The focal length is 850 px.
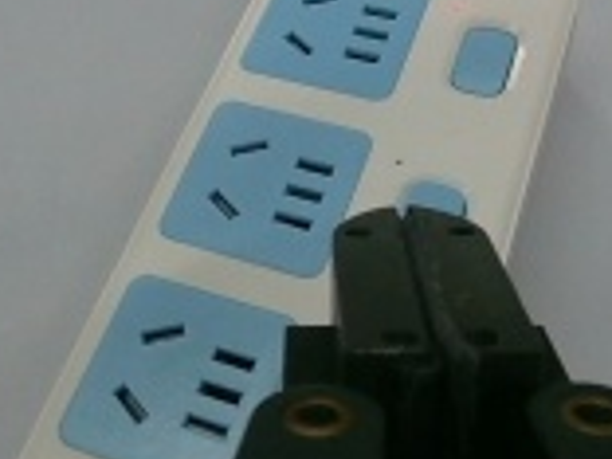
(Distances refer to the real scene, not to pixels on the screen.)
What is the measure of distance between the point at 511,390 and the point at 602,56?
0.506 ft

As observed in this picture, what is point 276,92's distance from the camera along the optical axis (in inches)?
7.06

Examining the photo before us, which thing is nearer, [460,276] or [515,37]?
[460,276]

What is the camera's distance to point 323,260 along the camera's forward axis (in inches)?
6.27

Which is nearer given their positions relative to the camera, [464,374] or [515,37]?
[464,374]

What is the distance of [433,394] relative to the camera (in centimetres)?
8.1

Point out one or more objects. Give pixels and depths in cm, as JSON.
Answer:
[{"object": "power strip", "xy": [327, 143], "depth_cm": 17.1}]

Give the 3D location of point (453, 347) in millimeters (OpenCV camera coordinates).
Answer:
(14, 11, 82)

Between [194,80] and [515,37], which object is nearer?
[515,37]

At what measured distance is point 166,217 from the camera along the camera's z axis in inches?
6.58

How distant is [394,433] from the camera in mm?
81

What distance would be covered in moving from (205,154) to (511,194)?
6.1cm

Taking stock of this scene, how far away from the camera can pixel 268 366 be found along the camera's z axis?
151 mm

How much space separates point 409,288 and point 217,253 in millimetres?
74

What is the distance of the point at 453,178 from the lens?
6.50 inches

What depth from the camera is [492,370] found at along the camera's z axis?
0.259ft

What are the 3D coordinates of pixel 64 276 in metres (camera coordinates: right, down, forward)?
(-0.055, 0.011, 0.198)

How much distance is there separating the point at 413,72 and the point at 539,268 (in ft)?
0.17
